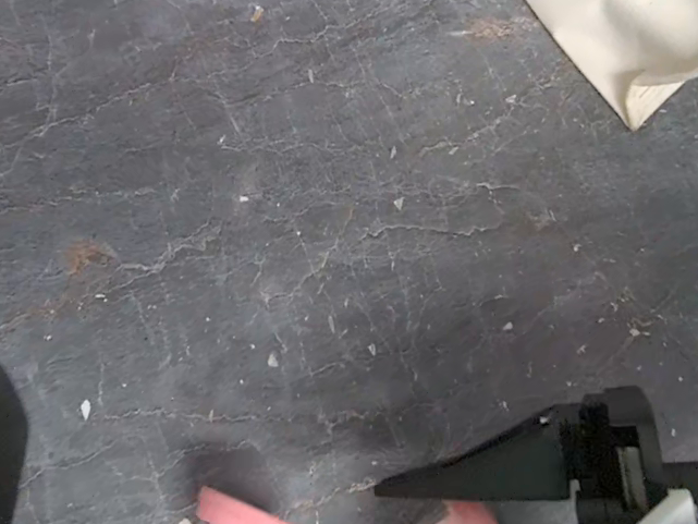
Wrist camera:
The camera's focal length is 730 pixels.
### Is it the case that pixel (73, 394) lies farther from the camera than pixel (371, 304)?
No.

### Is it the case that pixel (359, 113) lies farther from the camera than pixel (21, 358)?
Yes.

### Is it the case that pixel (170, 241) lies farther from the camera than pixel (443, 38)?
No.

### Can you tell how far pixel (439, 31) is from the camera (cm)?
40.6 cm.

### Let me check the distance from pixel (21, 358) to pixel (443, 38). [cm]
26.7 cm.

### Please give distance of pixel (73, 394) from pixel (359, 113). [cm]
19.4 cm.

